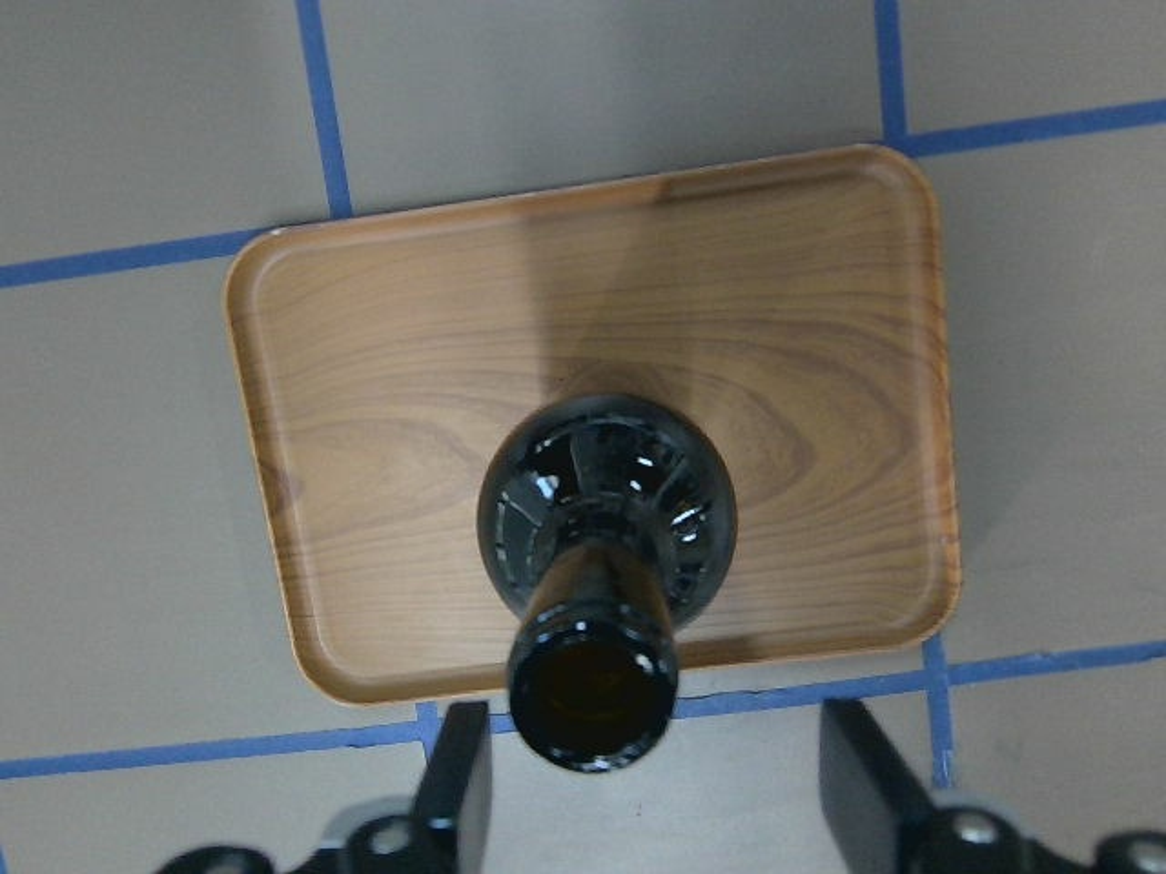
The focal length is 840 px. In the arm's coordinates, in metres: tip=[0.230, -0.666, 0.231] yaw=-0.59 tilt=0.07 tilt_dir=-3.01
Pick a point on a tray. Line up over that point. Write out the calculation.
Tray: pixel (758, 299)
Spot straight below the gripper: (641, 489)
Error right in the picture ≈ 0.051 m
Error up in the picture ≈ 0.085 m
Picture right, in the arm's axes = (cos(yaw), sin(yaw)) = (cos(-0.59), sin(-0.59)) = (0.831, -0.556)
Picture up, in the arm's axes = (-sin(yaw), cos(yaw)) = (0.556, 0.831)
Move = error right · picture right + error up · picture up = 0.051 · (0.831, -0.556) + 0.085 · (0.556, 0.831) = (0.090, 0.042) m
Target = tip + move = (0.230, -0.666) + (0.090, 0.042) = (0.320, -0.624) m
Length of the move = √(0.090² + 0.042²) = 0.099 m
Lined up already (within 0.02 m)? 0.099 ≥ 0.02, so no
